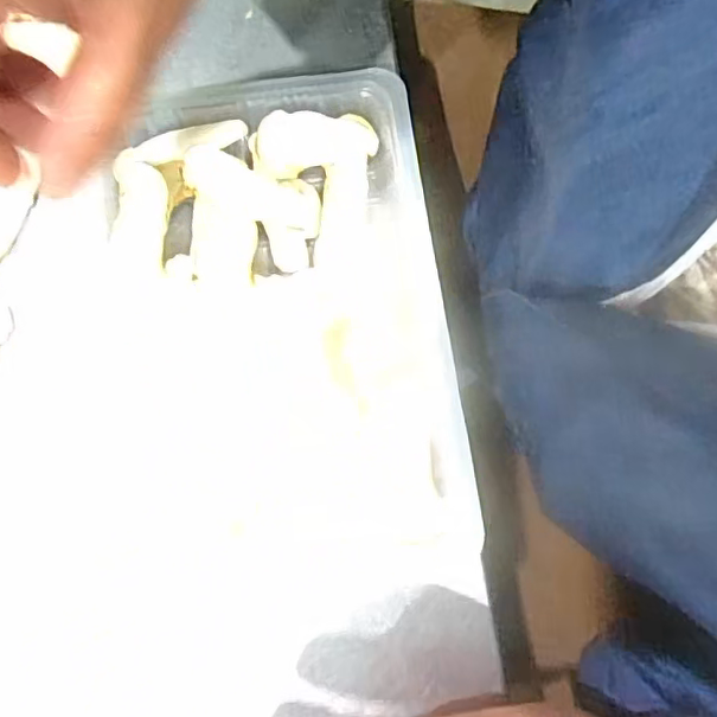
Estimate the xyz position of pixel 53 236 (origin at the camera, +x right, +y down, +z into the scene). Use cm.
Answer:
(-12.8, -5.1, 27.2)

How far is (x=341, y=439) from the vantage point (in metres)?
0.275

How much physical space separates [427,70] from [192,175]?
7.14 inches

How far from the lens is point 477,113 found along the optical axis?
39.7cm

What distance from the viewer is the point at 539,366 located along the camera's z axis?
9.80 inches

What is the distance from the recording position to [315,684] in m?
0.263

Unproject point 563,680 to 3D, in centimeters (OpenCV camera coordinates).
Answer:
(10.3, 16.2, 34.6)

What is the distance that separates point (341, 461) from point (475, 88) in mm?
251

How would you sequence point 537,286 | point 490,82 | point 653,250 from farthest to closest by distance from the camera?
point 490,82, point 537,286, point 653,250

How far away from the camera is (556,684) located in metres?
0.343

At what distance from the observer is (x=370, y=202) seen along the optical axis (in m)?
0.288

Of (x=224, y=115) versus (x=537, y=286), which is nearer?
(x=537, y=286)

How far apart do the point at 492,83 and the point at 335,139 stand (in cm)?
15.6

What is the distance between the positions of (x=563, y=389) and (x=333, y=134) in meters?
0.146

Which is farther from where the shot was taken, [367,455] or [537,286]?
[367,455]

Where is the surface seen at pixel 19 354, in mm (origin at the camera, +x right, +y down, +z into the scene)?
(-142, -2, 274)

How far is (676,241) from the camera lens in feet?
0.629

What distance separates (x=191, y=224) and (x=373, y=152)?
8.6 centimetres

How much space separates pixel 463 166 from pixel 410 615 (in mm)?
257

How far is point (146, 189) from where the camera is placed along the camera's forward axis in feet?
0.903

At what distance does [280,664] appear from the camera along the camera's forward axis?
0.870ft

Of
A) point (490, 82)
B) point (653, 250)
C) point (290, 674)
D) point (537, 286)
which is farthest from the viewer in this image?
point (490, 82)

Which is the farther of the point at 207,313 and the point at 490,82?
the point at 490,82
